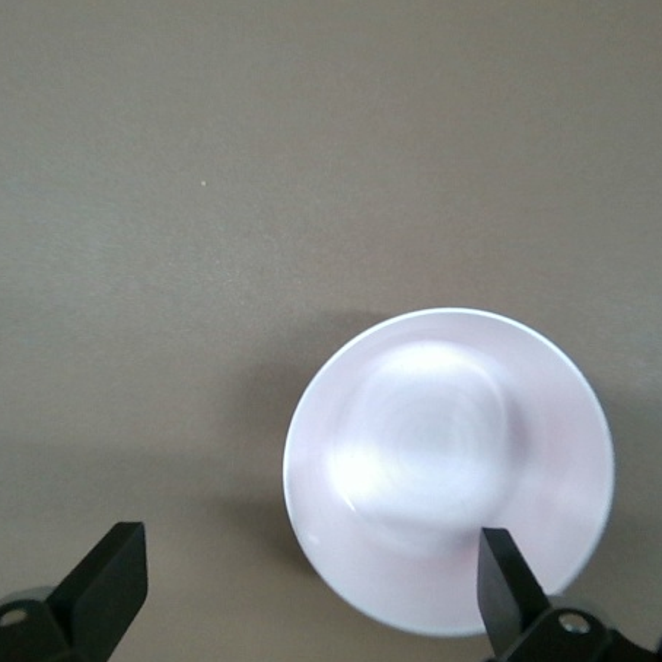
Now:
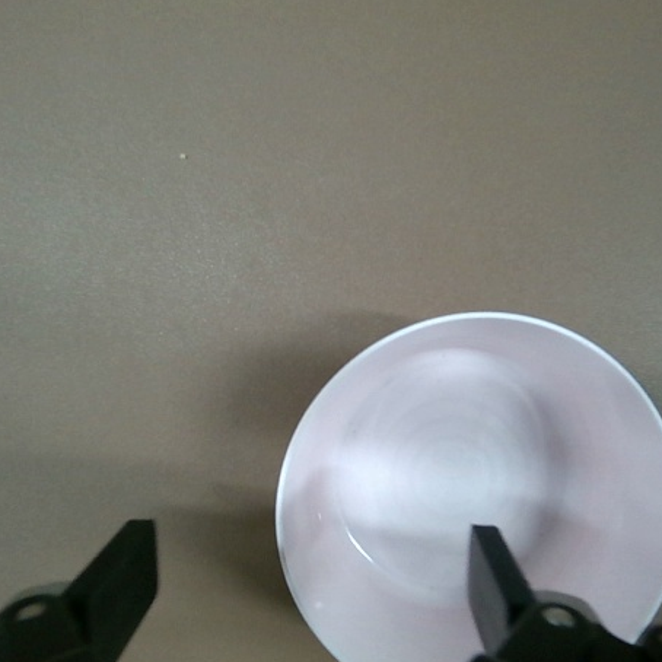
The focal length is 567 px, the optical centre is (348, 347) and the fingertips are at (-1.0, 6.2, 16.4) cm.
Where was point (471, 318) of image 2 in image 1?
[445, 313]
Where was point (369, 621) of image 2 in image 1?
[362, 566]
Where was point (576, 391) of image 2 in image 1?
[530, 376]
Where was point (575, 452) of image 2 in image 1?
[532, 433]
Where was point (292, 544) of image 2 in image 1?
[296, 502]
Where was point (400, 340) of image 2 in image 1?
[383, 331]
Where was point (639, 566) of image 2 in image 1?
[578, 527]
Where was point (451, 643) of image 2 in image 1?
[432, 585]
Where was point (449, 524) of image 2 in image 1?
[428, 492]
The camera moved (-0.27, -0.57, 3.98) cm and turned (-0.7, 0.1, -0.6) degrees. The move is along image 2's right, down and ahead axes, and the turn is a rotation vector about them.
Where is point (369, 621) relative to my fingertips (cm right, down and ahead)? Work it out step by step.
Same point in image 1: (362, 566)
Lens distortion: small
Corrected for the turn = (362, 566) rotated by (0.7, -0.1, 0.6) degrees = (359, 558)
Parallax in y = 558 - 621 = -63 px
Pixels from centre = 558 - 347 = 211 px
Depth = (focal length * move down - pixels from centre * move ahead) / parallax = (567 * (-0.57) - 211 * 3.98) / (-63) = (-323.19 - 839.78) / (-63) = -1162.97 / (-63) = 18.5 cm
Right of the camera = (x - centre x) * depth / focal length = (369 - 348) * 18.5 / 567 = 0.7 cm
Down from the camera = (y - centre y) * depth / focal length = (621 - 347) * 18.5 / 567 = 8.9 cm
Offset = (right, down, depth) - fingertips = (0.7, 8.9, 18.5) - (-1.0, 6.2, 16.4) = (1.7, 2.7, 2.1) cm
Would closing now pinch that exact spot? no
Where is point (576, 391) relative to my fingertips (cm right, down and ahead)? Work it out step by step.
Same point in image 1: (530, 376)
Lens distortion: small
Corrected for the turn = (530, 376) rotated by (0.7, -0.1, 0.6) degrees = (529, 371)
Parallax in x = 529 - 576 = -47 px
Pixels from centre = 529 - 348 = 181 px
Depth = (focal length * move right - pixels from centre * move ahead) / parallax = (567 * (-0.27) - 181 * 3.98) / (-47) = (-153.09 - 720.38) / (-47) = -873.47 / (-47) = 18.6 cm
Right of the camera = (x - centre x) * depth / focal length = (576 - 348) * 18.6 / 567 = 7.5 cm
Down from the camera = (y - centre y) * depth / focal length = (391 - 347) * 18.6 / 567 = 1.4 cm
Offset = (right, down, depth) - fingertips = (7.5, 1.4, 18.6) - (-1.0, 6.2, 16.4) = (8.5, -4.8, 2.2) cm
Would closing now pinch that exact spot? no
